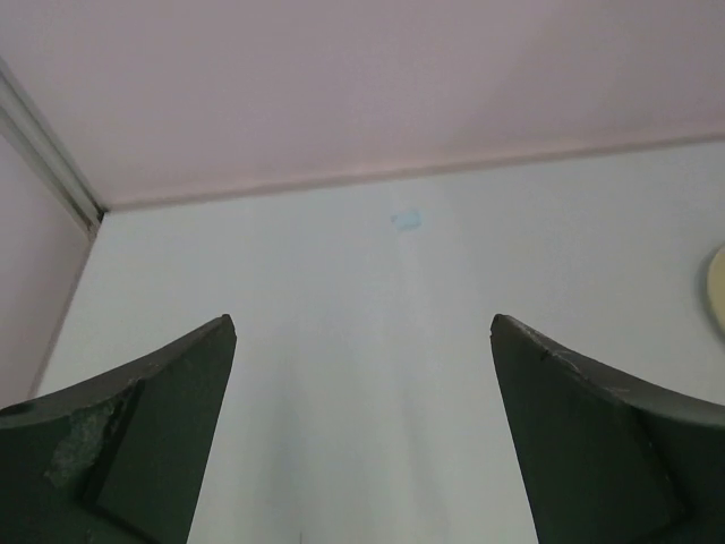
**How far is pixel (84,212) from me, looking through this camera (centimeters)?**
About 54.5 centimeters

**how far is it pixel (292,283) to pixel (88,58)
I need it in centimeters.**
About 29.7 centimeters

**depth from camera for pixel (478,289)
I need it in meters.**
About 0.435 meters

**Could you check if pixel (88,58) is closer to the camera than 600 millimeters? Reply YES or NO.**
YES

